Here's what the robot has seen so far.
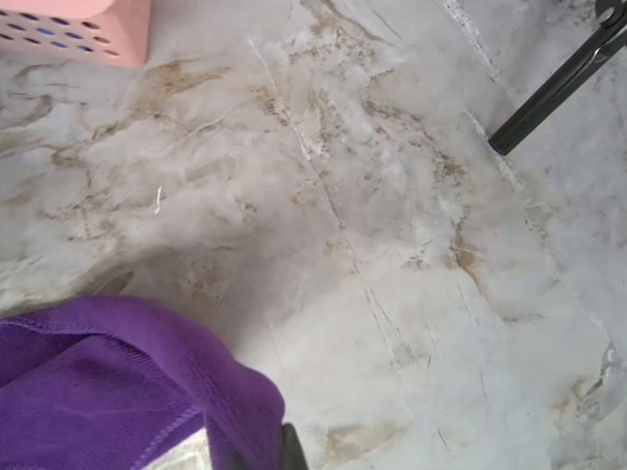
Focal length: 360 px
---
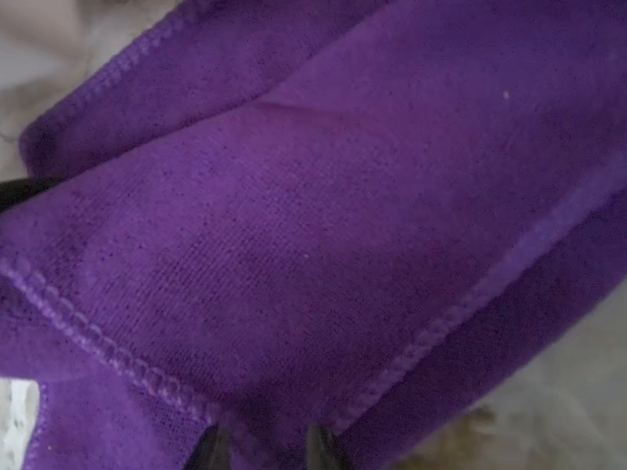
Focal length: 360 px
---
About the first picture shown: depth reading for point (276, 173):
24.3 cm.
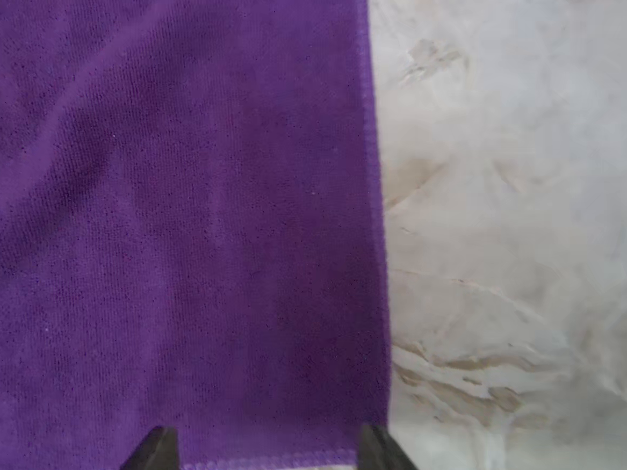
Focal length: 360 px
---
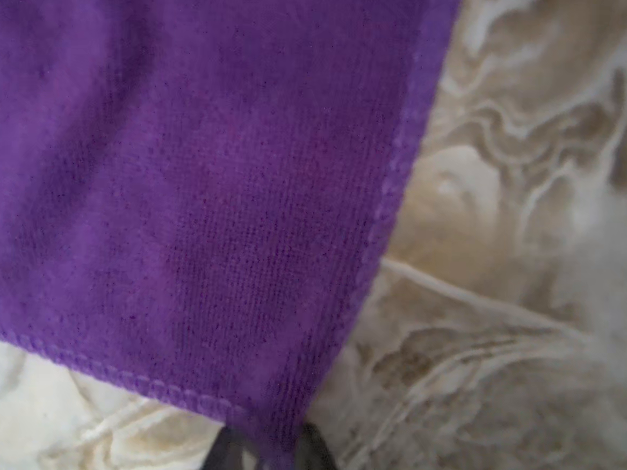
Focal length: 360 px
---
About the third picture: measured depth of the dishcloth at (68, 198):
13.8 cm.
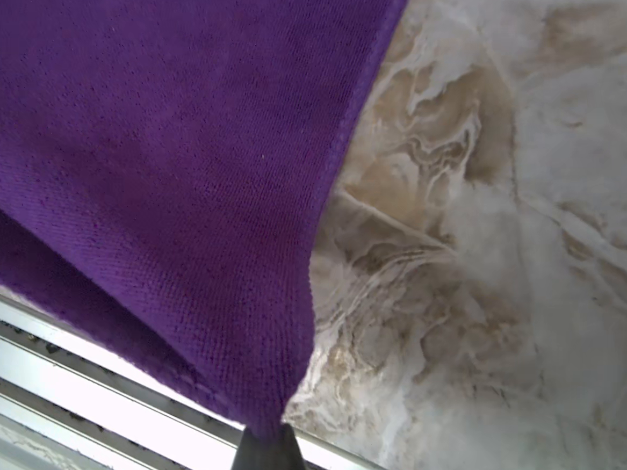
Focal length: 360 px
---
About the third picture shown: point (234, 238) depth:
15.4 cm.
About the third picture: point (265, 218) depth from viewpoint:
15.7 cm.
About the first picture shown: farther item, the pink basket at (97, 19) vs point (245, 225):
Point (245, 225).
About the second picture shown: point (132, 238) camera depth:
8.9 cm.
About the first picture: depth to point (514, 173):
28.1 cm.
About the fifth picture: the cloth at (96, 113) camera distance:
14.5 cm.
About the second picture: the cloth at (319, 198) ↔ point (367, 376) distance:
4.6 cm.
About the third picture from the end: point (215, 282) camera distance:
15.1 cm.
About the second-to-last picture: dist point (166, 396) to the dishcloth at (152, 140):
6.2 cm.
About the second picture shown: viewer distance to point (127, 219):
9.0 cm.
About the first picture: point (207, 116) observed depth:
23.4 cm.
